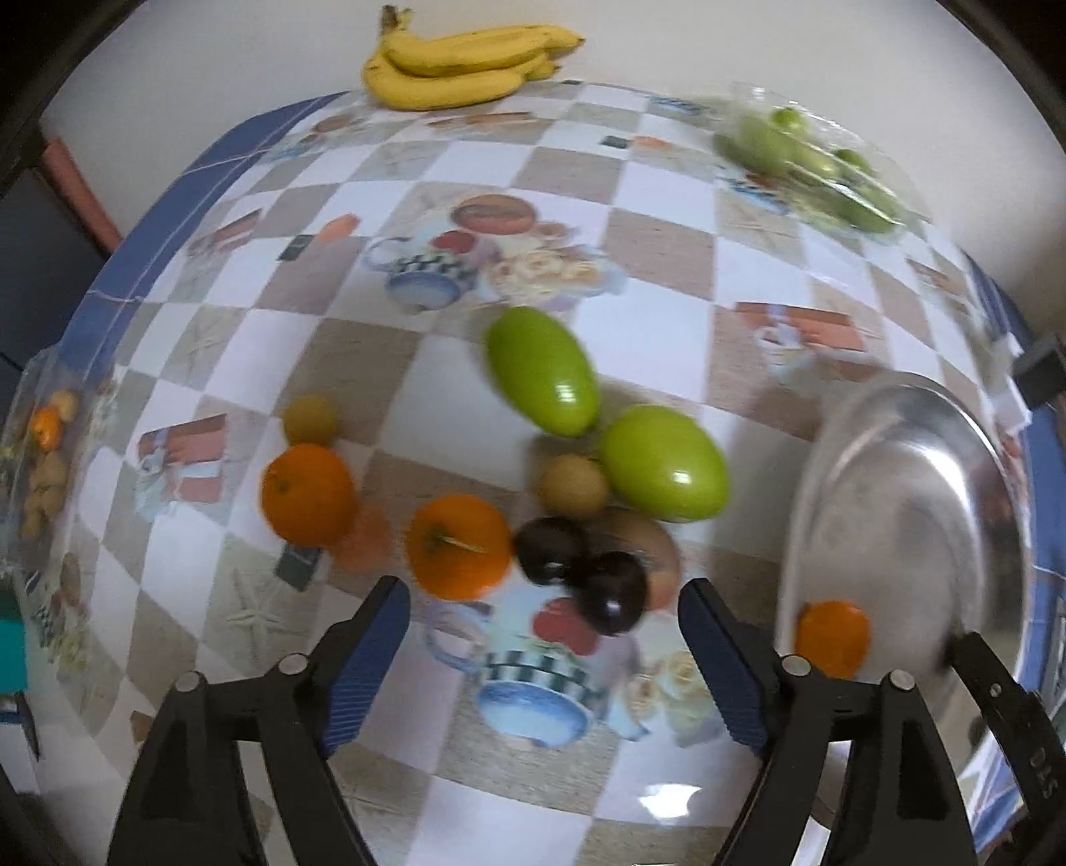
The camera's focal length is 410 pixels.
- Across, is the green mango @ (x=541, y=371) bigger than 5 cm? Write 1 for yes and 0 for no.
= 0
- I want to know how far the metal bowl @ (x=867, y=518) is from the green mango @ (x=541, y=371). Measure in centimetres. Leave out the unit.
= 17.3
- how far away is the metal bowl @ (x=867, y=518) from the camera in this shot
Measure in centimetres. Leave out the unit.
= 15.4
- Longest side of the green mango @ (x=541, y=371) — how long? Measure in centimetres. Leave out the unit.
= 5.5
